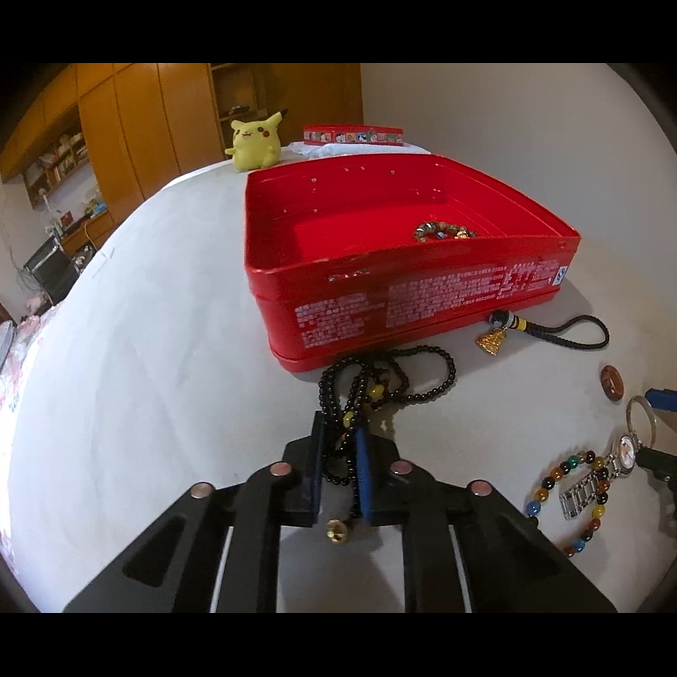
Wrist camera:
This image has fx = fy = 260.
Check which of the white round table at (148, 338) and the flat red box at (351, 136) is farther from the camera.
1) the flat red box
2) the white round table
1) the flat red box

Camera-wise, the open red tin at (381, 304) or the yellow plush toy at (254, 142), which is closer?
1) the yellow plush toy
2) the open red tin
2) the open red tin

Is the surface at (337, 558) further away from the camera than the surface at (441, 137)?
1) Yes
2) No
2) No

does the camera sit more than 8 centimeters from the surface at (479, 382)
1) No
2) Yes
2) Yes

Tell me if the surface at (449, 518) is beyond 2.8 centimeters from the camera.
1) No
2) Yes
2) Yes

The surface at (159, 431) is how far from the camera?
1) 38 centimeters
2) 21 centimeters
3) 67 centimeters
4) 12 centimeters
4) 12 centimeters

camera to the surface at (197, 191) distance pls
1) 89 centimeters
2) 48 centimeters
2) 48 centimeters

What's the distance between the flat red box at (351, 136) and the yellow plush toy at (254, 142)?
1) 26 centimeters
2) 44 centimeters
1) 26 centimeters

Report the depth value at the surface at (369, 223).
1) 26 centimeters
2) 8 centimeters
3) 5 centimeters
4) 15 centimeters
1) 26 centimeters

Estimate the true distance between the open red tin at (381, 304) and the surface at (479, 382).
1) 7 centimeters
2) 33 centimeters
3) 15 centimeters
1) 7 centimeters

